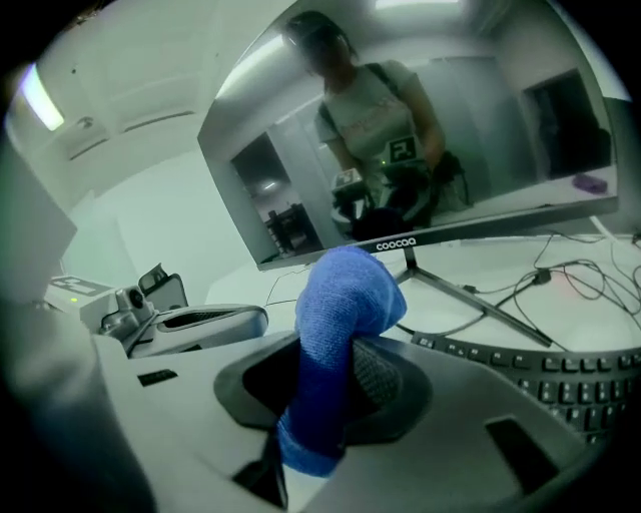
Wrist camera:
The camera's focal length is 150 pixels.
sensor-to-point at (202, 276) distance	152.1 centimeters
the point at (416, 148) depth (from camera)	11.5 centimeters
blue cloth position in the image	(346, 296)
